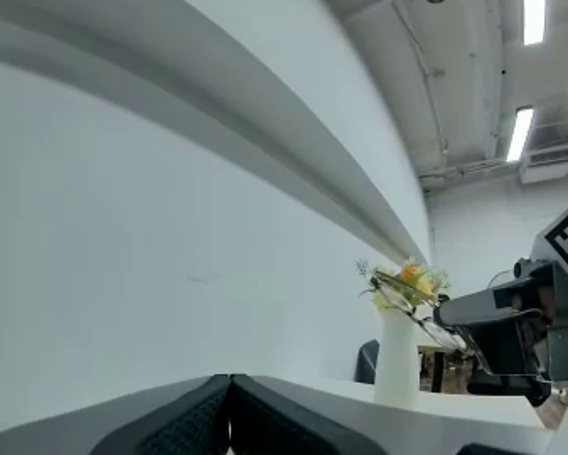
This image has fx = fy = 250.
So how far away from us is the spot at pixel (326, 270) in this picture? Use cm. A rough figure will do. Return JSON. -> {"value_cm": 95}
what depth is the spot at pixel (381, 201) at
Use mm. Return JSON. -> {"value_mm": 1312}
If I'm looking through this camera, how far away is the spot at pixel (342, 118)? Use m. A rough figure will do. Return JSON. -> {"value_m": 0.92}
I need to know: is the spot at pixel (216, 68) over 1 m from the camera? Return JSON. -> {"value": false}
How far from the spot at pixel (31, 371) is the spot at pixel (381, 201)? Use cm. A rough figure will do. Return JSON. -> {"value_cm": 142}
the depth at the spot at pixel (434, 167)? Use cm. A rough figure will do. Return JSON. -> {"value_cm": 440}
